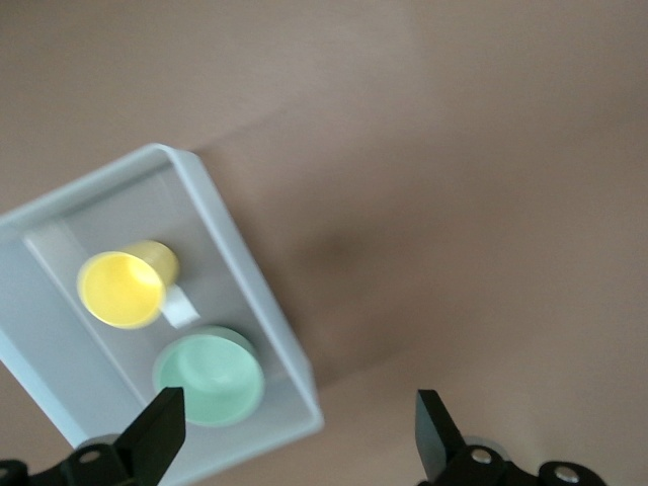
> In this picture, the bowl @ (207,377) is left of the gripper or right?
Left
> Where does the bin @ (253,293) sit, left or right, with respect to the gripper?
Left
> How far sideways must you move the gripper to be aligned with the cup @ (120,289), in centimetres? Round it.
21 cm left
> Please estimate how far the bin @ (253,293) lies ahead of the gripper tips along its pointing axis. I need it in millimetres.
221 mm
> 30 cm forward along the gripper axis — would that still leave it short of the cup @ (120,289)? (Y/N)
N
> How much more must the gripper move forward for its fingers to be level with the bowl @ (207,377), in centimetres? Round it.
33 cm
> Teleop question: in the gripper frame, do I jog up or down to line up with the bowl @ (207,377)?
Down
